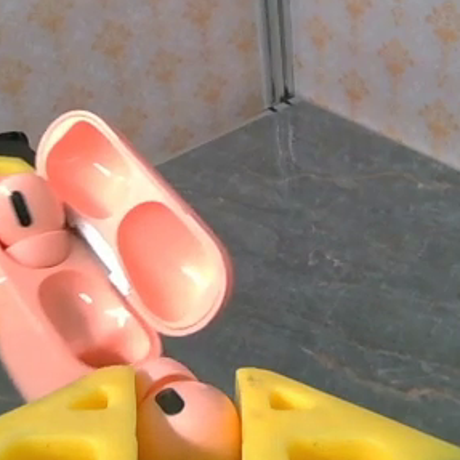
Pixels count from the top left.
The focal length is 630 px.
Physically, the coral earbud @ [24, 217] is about 2.2cm in length.
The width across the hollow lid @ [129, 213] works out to 2.2cm.
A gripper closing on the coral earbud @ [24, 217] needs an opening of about 1.5cm.
